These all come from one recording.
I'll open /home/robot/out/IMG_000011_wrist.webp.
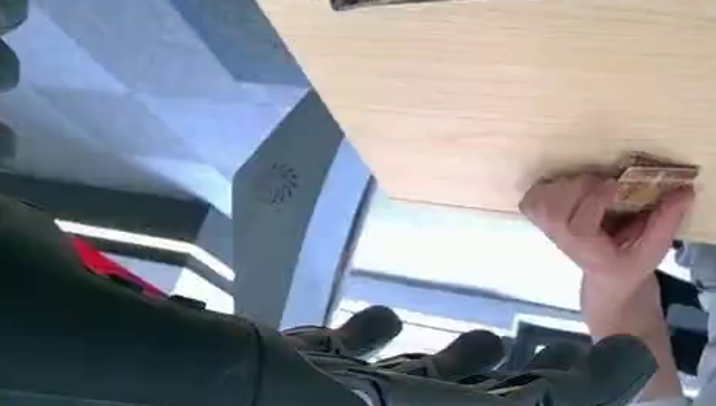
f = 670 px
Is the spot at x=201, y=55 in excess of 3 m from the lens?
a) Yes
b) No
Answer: b)
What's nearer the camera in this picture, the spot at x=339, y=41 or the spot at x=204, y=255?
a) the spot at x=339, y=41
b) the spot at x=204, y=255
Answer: a)
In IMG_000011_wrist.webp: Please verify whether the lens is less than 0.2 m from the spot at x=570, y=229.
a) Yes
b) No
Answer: b)
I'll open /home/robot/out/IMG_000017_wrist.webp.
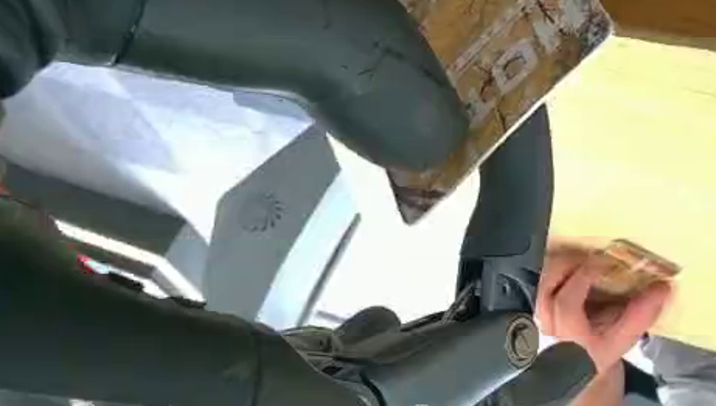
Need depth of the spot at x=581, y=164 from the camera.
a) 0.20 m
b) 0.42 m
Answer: b)
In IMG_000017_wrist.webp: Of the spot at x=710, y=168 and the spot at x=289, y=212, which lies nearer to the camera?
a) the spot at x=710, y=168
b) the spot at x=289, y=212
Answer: a)
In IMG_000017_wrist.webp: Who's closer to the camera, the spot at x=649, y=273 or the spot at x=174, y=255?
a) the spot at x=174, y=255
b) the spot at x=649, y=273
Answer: b)
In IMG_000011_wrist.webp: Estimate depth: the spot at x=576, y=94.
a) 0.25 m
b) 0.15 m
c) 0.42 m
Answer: c)
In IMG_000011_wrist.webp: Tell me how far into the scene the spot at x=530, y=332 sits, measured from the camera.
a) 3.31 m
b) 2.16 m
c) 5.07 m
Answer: a)
